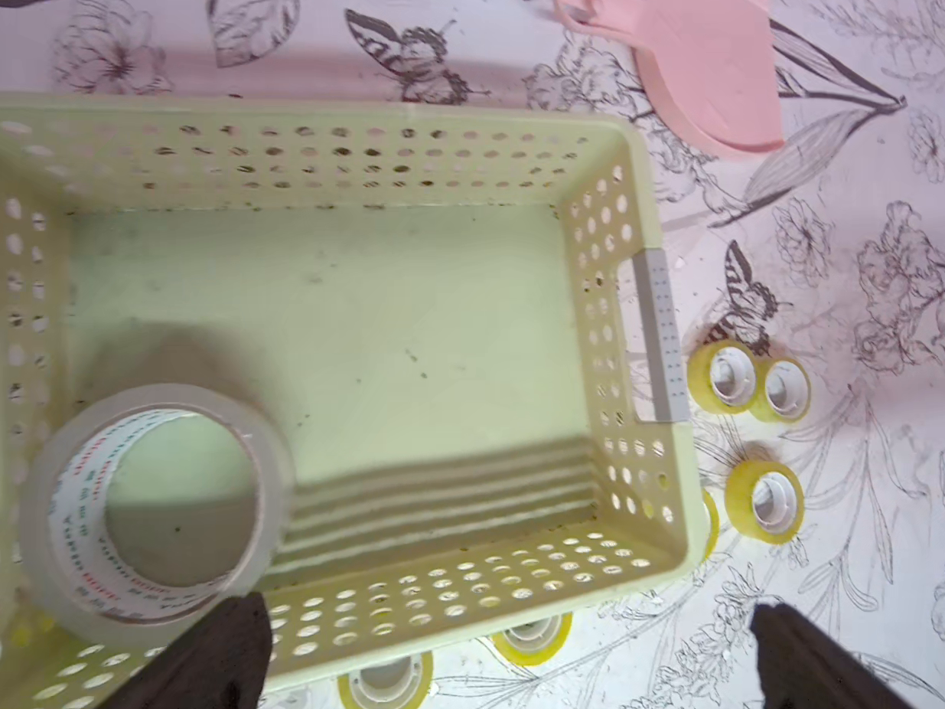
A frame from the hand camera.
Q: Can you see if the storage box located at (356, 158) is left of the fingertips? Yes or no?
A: yes
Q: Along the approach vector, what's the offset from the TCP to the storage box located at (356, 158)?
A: ~0.203 m
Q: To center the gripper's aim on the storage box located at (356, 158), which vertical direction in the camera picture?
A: up
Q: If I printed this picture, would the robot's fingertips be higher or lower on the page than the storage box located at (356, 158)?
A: lower
